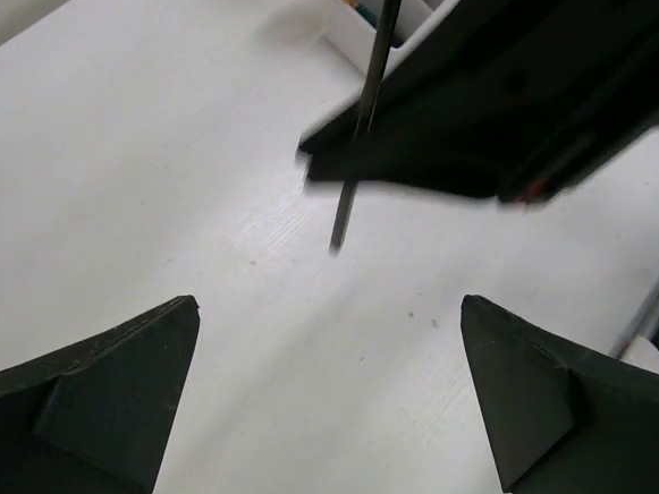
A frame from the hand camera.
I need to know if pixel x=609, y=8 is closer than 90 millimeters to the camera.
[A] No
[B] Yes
[A] No

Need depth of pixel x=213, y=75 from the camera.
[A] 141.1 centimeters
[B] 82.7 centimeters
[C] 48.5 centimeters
[C] 48.5 centimeters

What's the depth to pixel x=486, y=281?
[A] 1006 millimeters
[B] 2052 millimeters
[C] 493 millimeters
[C] 493 millimeters

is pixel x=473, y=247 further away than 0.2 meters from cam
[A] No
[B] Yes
[B] Yes

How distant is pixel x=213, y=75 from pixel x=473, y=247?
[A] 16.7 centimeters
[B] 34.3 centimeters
[B] 34.3 centimeters

